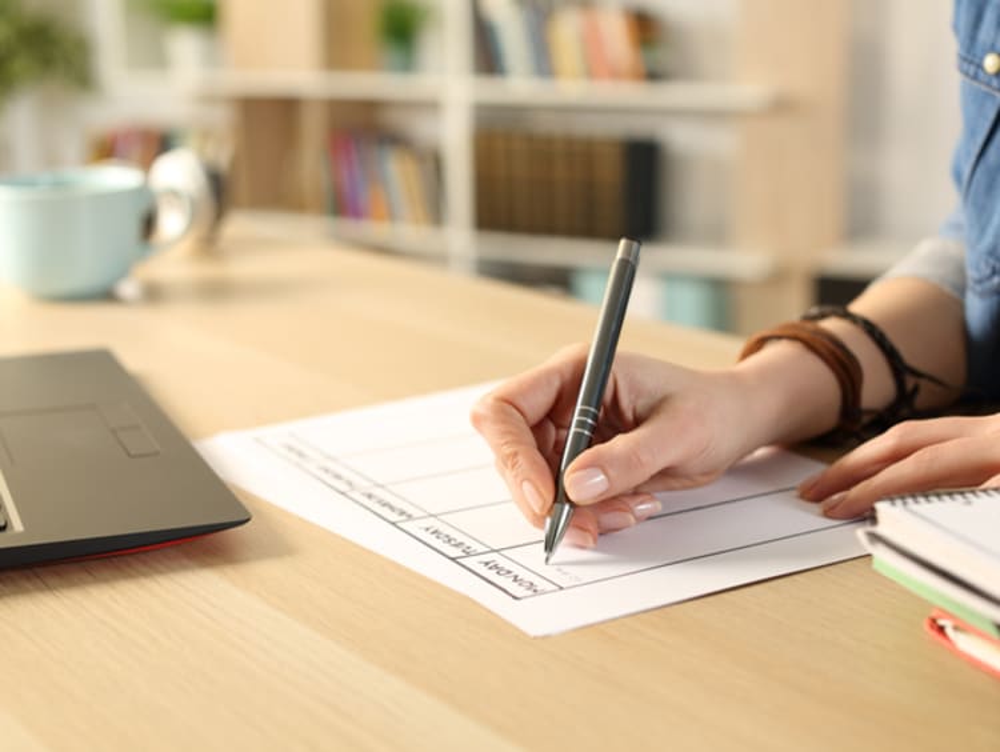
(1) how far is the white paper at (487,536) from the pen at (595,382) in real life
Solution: 0.077 m
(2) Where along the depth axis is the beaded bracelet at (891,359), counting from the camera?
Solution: 0.928 m
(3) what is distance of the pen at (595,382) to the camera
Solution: 0.777 m
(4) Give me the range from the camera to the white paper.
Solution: 0.773 m
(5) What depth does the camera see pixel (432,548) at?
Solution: 0.762 m
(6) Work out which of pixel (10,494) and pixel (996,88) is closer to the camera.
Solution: pixel (10,494)
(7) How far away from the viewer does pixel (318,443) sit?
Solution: 0.896 m
